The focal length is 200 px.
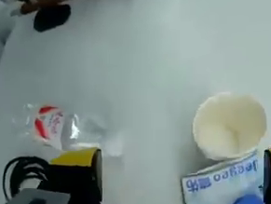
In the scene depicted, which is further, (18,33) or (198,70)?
(18,33)

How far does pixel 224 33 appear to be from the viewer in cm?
30.7

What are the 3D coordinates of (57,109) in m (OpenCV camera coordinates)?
(-0.101, 0.013, 0.241)

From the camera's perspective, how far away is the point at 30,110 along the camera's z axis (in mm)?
309

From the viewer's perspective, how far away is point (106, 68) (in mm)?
319

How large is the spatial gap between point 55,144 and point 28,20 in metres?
0.391

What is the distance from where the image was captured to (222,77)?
27.2cm

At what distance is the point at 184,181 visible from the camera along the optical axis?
21.0 cm

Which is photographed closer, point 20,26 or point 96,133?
point 96,133

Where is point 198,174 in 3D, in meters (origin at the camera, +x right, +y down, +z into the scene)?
(0.067, 0.085, 0.206)

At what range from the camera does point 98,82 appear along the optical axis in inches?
12.17

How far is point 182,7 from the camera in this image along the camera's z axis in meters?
0.358

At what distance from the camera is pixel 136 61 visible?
313 millimetres

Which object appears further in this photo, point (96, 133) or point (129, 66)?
point (129, 66)

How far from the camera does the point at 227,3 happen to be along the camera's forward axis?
34.3 centimetres

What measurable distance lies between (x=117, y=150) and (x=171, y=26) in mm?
235

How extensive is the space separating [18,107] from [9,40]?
0.717ft

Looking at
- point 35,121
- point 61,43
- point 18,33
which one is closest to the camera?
point 35,121

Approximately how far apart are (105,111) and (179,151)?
0.117 m

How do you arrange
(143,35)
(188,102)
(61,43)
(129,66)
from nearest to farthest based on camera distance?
1. (188,102)
2. (129,66)
3. (143,35)
4. (61,43)

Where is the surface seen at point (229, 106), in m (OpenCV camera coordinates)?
(0.093, 0.007, 0.181)

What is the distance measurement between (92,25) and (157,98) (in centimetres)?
21.4

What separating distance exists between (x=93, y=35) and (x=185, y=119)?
0.780 feet
